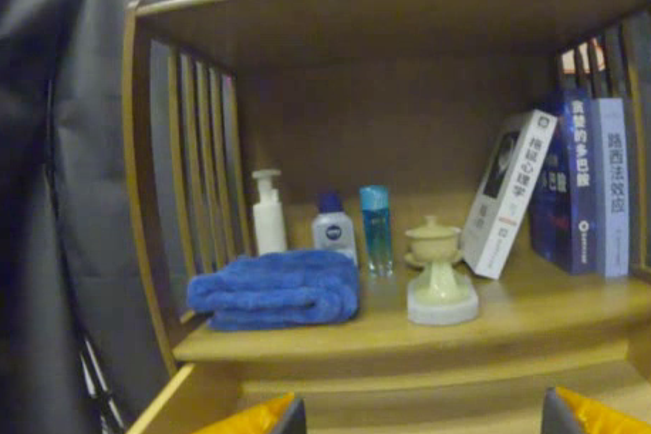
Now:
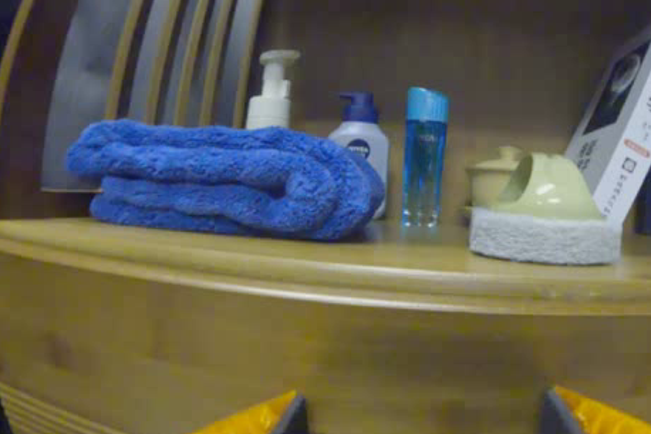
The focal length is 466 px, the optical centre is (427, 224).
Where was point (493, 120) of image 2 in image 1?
[420, 184]
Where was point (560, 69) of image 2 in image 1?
[465, 134]
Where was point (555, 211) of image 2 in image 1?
[445, 301]
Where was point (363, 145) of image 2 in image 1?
[337, 230]
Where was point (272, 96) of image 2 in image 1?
[268, 202]
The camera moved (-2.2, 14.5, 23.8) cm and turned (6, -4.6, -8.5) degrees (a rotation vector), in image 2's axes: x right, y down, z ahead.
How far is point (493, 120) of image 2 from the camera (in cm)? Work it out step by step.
Match in image 1: (420, 184)
Lens distortion: too large to triangulate
Depth: about 51.1 cm
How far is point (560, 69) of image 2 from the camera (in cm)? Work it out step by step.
Match in image 1: (465, 134)
Lens distortion: too large to triangulate
Depth: about 51.0 cm
